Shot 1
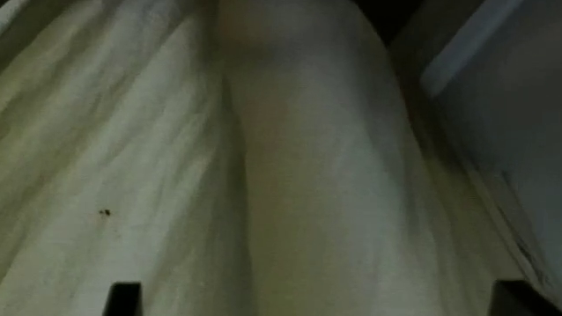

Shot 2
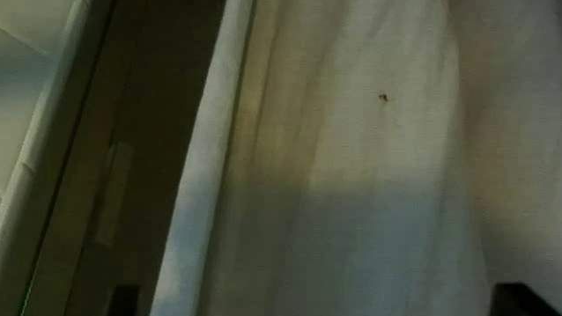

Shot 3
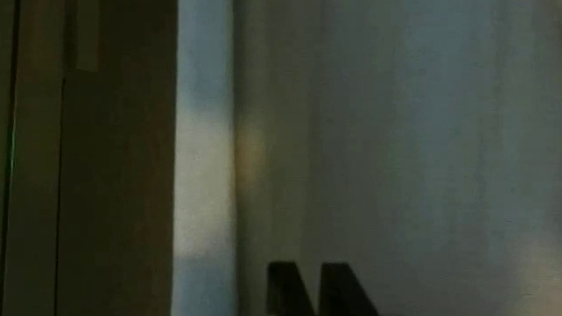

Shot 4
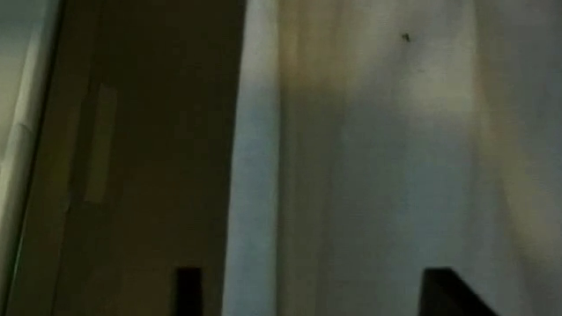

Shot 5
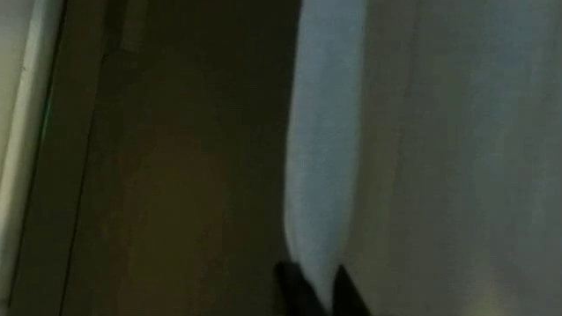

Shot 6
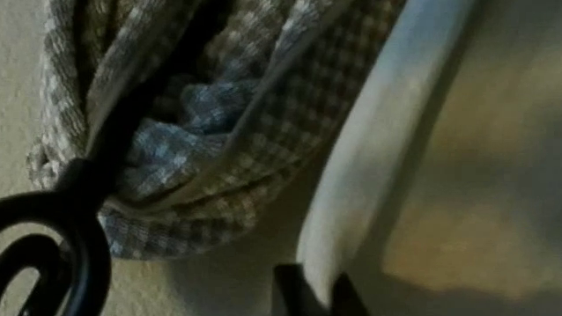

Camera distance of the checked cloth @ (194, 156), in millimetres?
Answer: 216 millimetres
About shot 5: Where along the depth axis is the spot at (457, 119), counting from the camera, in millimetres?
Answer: 303 millimetres
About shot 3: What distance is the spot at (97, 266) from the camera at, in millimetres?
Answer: 387 millimetres
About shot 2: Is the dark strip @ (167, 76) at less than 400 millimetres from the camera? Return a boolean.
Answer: false
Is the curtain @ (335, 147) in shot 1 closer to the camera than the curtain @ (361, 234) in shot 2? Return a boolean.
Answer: false
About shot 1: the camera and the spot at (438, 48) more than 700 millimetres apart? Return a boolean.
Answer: true
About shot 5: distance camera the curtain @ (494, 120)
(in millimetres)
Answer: 311 millimetres
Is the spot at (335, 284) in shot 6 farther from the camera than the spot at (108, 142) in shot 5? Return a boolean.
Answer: false
